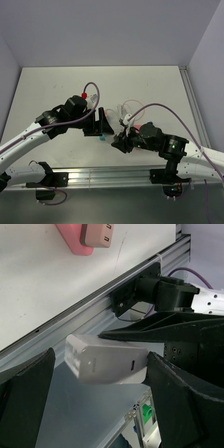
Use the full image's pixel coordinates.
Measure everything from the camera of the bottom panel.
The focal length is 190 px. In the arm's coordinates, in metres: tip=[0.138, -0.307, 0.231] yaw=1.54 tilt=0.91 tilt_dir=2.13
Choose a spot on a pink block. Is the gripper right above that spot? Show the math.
Pink block: pixel (71, 234)
Going straight down, the gripper lands at: (101, 354)
Gap right in the picture ~ 0.112 m (measured parallel to the ground, though from here the point appears left of the landing spot)
Gap up in the picture ~ 0.095 m
Picture right, in the arm's axes = (cos(yaw), sin(yaw)) = (cos(1.54), sin(1.54)) = (0.031, 1.000)
Picture up, in the arm's axes = (-sin(yaw), cos(yaw)) = (-1.000, 0.031)
Move = gap right * picture right + gap up * picture up = 0.112 * (0.031, 1.000) + 0.095 * (-1.000, 0.031) = (-0.092, 0.115) m
Goal = tip + move = (0.138, -0.307) + (-0.092, 0.115) = (0.046, -0.192) m
Length of the move = sqrt((-0.092)**2 + 0.115**2) = 0.147 m
Lined up (within 0.02 m)? 0.147 >= 0.02, so no
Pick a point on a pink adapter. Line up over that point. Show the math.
Pink adapter: pixel (95, 230)
Going straight down, the gripper lands at: (101, 354)
Gap right in the picture ~ 0.130 m (measured parallel to the ground, though from here the point appears left of the landing spot)
Gap up in the picture ~ 0.100 m
Picture right, in the arm's axes = (cos(yaw), sin(yaw)) = (cos(1.54), sin(1.54)) = (0.031, 1.000)
Picture up, in the arm's axes = (-sin(yaw), cos(yaw)) = (-1.000, 0.031)
Move = gap right * picture right + gap up * picture up = 0.130 * (0.031, 1.000) + 0.100 * (-1.000, 0.031) = (-0.096, 0.133) m
Goal = tip + move = (0.138, -0.307) + (-0.096, 0.133) = (0.042, -0.174) m
Length of the move = sqrt((-0.096)**2 + 0.133**2) = 0.164 m
Lined up before moving (within 0.02 m)? 0.164 >= 0.02, so no
